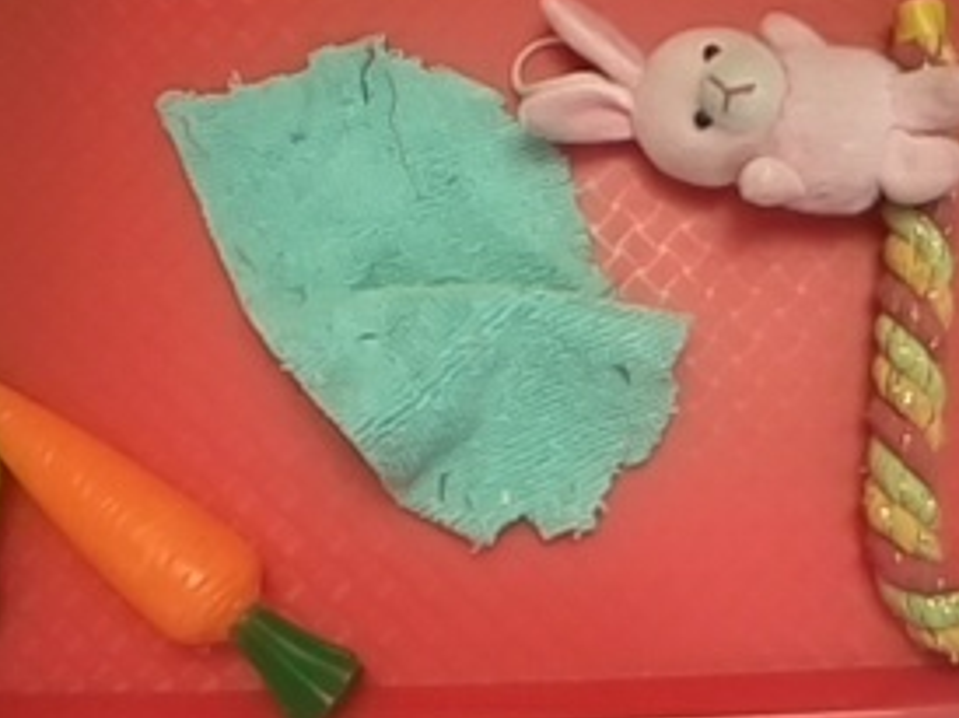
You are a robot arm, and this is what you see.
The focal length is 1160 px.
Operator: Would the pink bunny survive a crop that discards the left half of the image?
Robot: Yes.
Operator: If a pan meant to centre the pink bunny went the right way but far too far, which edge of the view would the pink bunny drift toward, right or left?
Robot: Left.
